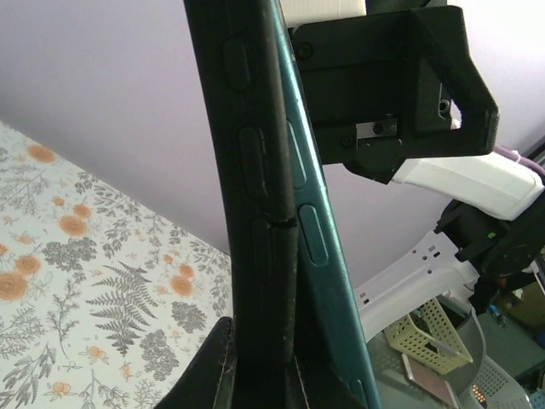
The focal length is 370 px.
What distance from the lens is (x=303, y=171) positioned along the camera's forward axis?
0.071m

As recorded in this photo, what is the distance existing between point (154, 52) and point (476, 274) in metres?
0.599

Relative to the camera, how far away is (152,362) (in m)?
0.472

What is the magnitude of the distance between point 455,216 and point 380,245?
392 millimetres

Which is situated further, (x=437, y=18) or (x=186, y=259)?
(x=186, y=259)

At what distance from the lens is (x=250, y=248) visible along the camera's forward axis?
0.208ft

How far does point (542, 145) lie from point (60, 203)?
861 mm

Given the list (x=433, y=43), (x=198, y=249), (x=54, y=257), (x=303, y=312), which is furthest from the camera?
(x=198, y=249)

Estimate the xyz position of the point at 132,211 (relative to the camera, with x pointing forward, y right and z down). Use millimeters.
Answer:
(669, -260, 13)

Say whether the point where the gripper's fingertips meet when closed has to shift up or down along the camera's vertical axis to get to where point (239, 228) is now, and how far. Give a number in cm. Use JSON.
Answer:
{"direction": "up", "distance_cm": 3.0}

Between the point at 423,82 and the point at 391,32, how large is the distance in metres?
0.030

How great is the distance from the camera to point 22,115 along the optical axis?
677mm

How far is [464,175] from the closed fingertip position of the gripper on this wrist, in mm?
314

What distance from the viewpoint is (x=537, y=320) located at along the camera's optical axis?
4.953 metres

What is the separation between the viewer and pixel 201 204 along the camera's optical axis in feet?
2.548

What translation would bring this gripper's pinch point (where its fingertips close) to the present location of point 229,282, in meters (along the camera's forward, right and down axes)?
(0.601, -0.080, 0.113)

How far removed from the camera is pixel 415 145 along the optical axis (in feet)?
0.538

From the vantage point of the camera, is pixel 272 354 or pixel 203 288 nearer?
pixel 272 354

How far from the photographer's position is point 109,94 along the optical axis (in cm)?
66.6

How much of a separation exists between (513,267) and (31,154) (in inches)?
28.58

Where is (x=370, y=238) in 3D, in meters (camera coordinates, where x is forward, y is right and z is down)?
(0.826, 0.216, 0.074)

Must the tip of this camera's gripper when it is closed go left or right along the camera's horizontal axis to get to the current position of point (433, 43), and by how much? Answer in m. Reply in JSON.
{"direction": "right", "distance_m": 0.065}

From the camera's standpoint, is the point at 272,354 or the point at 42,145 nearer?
the point at 272,354

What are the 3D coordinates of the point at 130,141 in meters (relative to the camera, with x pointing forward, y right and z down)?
(0.708, -0.279, -0.124)

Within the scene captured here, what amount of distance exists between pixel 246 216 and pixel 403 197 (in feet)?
2.534

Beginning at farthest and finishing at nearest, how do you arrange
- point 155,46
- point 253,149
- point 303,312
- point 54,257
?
point 155,46 > point 54,257 > point 303,312 > point 253,149

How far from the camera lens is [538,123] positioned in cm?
69.8
